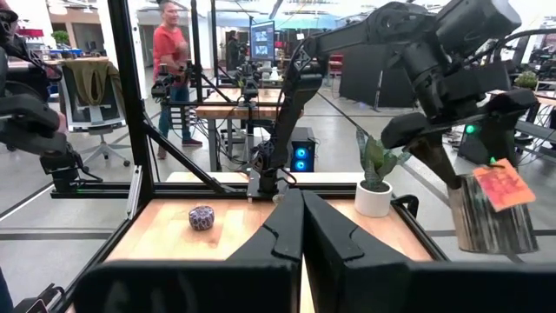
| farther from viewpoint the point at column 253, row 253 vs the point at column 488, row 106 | the point at column 488, row 106 |
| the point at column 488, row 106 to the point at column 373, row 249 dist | 41 centimeters |
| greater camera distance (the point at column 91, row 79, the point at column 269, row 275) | the point at column 91, row 79 |
